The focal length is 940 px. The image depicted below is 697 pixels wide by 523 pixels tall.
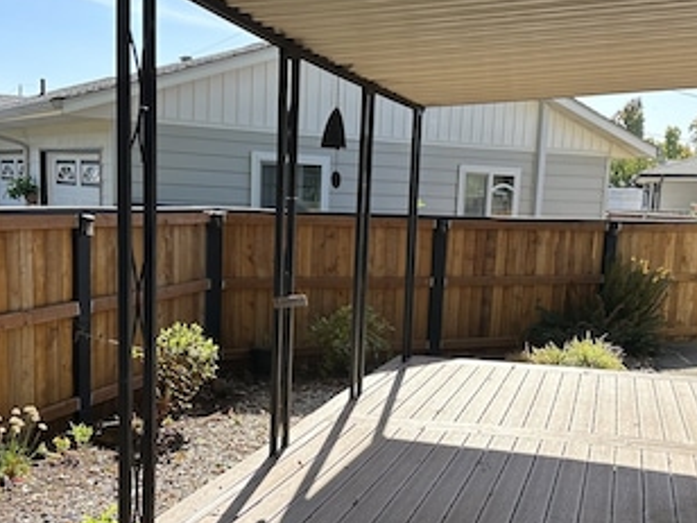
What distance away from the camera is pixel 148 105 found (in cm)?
309

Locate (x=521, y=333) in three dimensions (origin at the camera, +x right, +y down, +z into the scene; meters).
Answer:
(1.79, 0.75, 9.59)

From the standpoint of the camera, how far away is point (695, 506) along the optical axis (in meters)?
3.85

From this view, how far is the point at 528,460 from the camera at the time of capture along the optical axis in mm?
4549

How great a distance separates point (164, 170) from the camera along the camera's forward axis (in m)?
12.8

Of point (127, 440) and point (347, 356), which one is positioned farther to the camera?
point (347, 356)

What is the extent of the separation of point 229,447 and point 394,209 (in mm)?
8128

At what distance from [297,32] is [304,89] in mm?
8974

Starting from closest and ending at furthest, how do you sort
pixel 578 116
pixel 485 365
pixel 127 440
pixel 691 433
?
pixel 127 440 < pixel 691 433 < pixel 485 365 < pixel 578 116

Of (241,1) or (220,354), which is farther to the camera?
(220,354)

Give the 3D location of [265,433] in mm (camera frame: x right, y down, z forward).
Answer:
(-536, 1121, 6031)

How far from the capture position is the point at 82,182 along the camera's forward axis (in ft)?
47.7

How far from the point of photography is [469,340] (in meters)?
9.29

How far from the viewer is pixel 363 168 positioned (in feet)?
18.4

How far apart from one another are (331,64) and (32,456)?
276 cm

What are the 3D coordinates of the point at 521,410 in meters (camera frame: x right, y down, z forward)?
(1.07, 0.92, 5.70)

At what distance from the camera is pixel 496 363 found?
7444 millimetres

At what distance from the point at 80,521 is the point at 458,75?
3.21 meters

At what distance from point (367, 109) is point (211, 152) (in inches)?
289

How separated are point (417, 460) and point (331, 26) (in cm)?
205

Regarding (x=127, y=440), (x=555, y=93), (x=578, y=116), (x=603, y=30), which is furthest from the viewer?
(x=578, y=116)

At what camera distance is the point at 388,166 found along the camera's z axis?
13570mm

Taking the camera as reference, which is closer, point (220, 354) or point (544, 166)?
point (220, 354)
